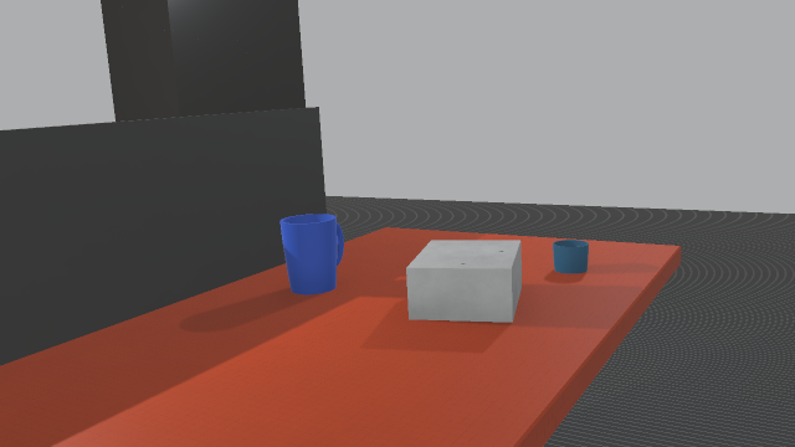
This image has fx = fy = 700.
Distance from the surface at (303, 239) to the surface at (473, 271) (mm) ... 248
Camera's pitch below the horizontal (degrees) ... 11
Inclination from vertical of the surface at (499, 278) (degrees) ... 0
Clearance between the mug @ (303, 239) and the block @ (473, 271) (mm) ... 125
